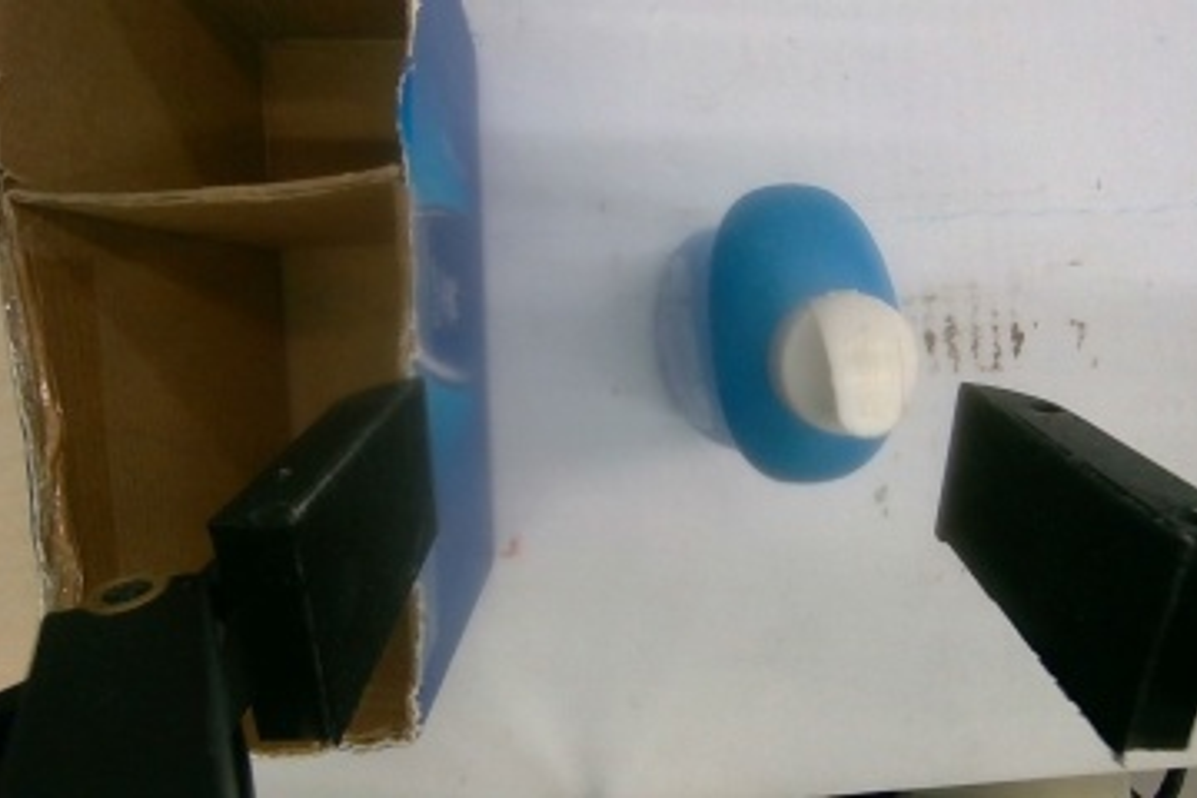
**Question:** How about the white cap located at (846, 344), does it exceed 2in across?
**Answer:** No

